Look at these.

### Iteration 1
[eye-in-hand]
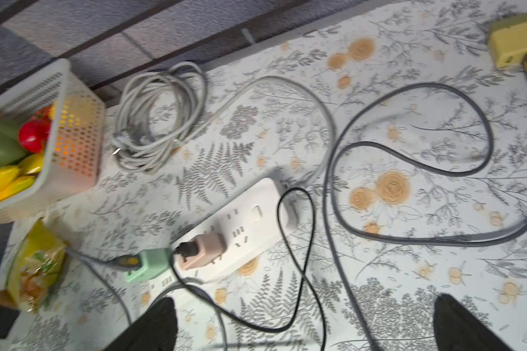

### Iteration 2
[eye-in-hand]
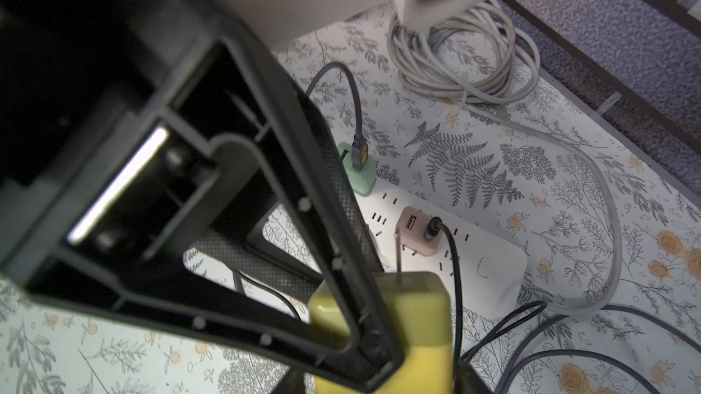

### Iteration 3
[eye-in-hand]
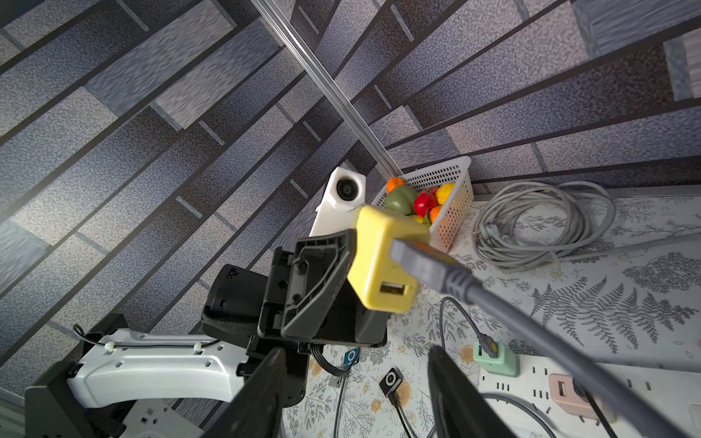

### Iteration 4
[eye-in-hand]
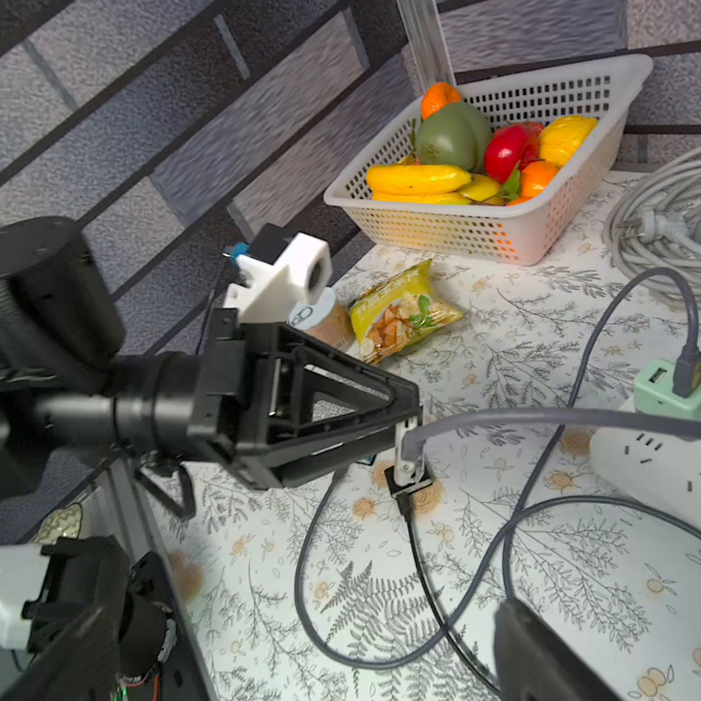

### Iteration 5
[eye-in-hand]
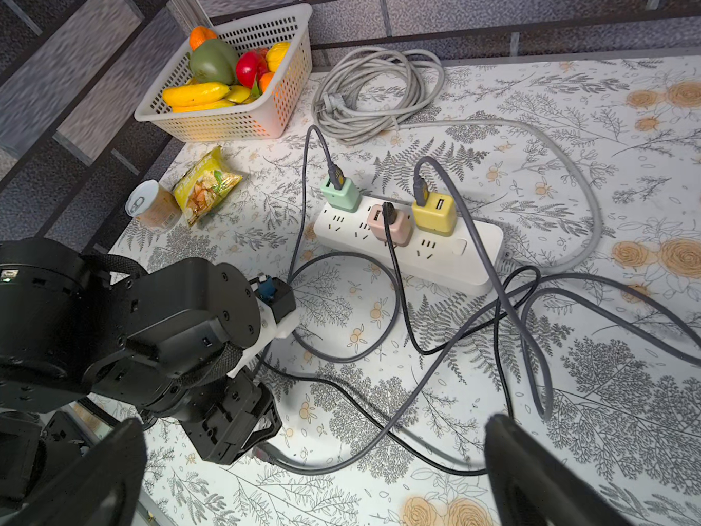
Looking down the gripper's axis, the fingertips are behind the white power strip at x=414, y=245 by 29.9 cm.
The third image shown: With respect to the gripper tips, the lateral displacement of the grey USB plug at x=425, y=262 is 2.4 cm right.
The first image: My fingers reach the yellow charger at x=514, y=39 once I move 23.6 cm right, 6.3 cm up and 26.6 cm forward.
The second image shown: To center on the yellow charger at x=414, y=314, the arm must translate right.
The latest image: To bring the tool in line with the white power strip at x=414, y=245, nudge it right.
